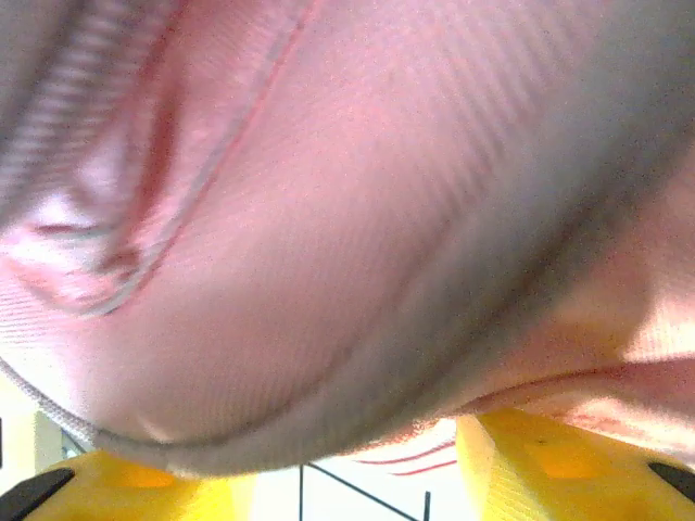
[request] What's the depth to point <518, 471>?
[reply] 6.2 centimeters
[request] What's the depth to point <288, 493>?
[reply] 32.0 centimeters
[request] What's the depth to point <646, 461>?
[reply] 6.3 centimeters
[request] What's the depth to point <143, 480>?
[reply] 6.3 centimeters
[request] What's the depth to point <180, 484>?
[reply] 6.2 centimeters
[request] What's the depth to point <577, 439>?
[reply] 7.0 centimeters
